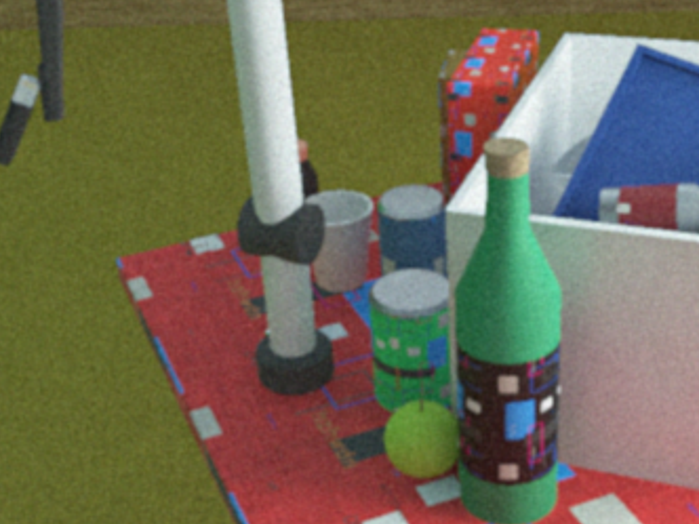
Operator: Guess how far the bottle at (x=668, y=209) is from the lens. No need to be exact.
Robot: About 1.00m.
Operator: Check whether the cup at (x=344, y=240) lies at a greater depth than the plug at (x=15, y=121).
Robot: Yes.
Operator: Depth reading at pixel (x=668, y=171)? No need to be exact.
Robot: 1.07m or so.
